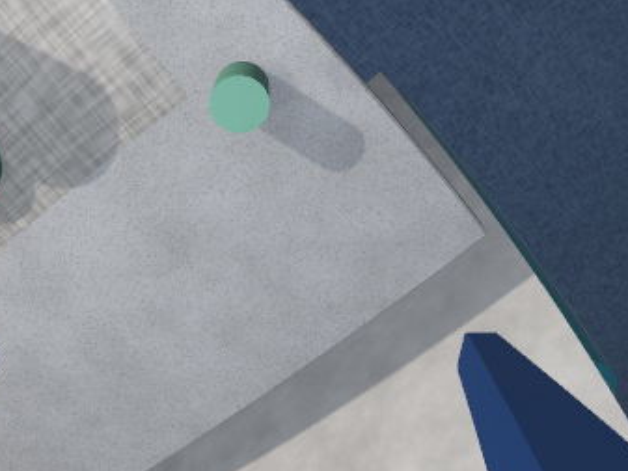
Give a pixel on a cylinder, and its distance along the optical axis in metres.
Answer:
[241,97], 0.316 metres

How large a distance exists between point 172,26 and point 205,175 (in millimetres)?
102

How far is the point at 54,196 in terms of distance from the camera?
14.85 inches

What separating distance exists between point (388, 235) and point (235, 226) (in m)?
0.108

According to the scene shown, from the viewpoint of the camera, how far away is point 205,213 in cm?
39.3

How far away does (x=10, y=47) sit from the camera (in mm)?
324

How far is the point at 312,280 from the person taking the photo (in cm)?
42.5

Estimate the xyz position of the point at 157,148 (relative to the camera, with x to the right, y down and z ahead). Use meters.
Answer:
(-0.102, -0.058, 0.368)

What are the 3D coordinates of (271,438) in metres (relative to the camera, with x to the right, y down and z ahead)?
(-0.046, 0.224, 0.611)

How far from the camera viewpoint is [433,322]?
56.2 centimetres

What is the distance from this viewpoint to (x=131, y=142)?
14.33 inches

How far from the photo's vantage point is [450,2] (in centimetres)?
115.2

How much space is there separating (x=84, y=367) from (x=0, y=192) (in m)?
0.168

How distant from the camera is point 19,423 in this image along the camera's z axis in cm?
48.3

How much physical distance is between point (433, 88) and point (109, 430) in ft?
3.333
